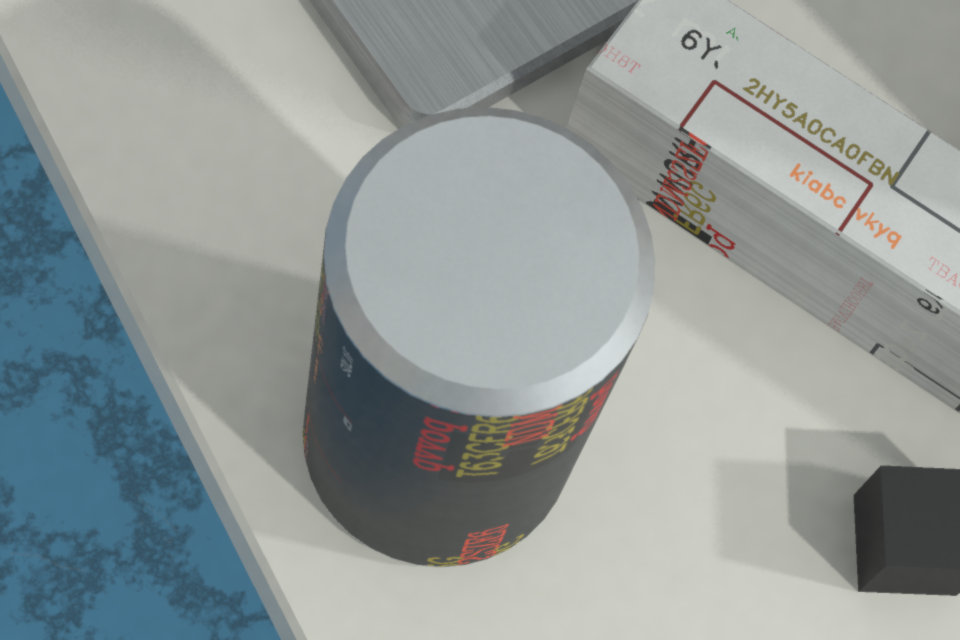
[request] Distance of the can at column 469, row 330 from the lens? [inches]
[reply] 17.0 inches
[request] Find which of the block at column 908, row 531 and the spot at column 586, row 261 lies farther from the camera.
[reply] The block at column 908, row 531
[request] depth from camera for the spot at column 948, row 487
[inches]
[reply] 21.1 inches
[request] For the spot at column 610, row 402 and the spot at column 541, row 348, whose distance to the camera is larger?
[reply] The spot at column 610, row 402
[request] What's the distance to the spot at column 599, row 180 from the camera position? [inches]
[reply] 17.6 inches
